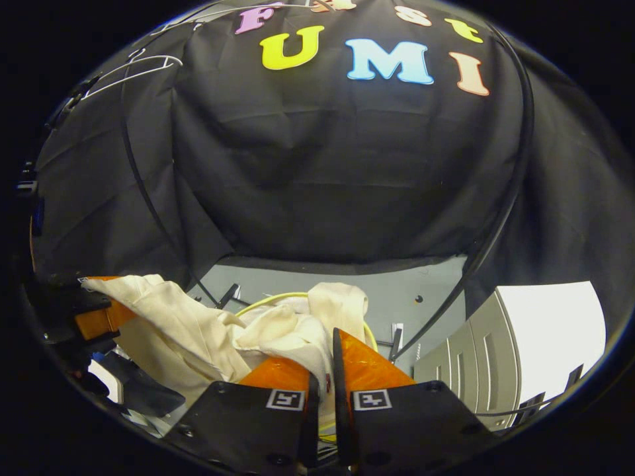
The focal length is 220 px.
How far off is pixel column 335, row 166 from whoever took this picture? 0.785 m
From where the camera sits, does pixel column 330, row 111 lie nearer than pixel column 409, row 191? Yes
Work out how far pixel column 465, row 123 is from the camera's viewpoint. 0.558 m
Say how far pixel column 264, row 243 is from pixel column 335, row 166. 0.554 m
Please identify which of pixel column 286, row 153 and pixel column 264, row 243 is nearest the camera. Pixel column 286, row 153
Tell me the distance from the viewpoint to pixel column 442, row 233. 0.924 m
